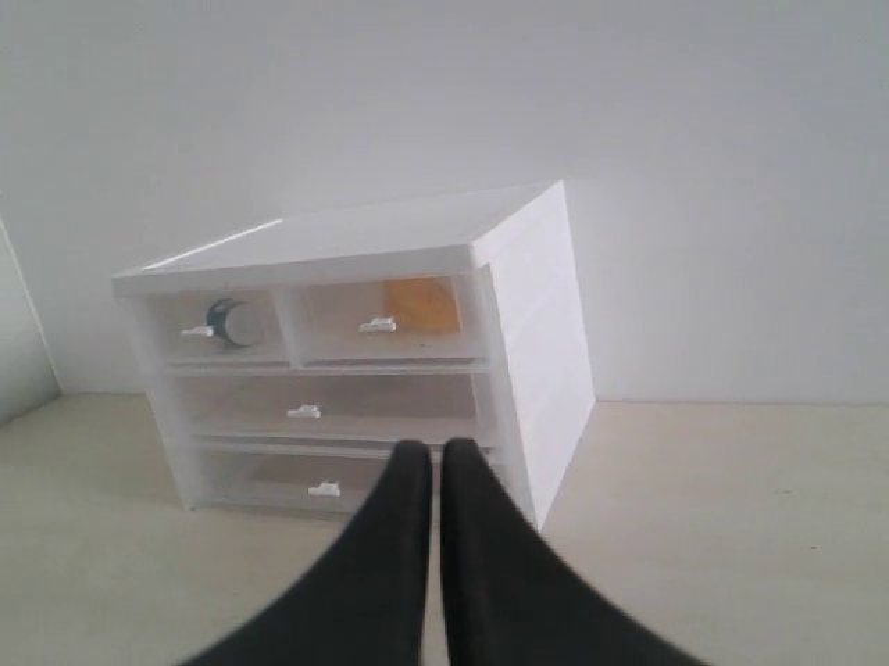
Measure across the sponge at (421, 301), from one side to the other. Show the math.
Physical size: about 4.2 cm
Edge pixels: (421, 278), (421, 333)
Size in the image = 333 - 278 = 55 px
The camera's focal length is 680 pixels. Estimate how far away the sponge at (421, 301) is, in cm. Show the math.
Depth = focal length * physical size / size in the image = 680 * 4.2 / 55 = 51.9 cm
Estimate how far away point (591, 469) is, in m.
0.62
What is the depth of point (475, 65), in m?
0.66
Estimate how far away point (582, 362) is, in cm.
70.1
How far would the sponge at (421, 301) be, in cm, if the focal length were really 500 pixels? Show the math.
Depth = focal length * physical size / size in the image = 500 * 4.2 / 55 = 38.2 cm
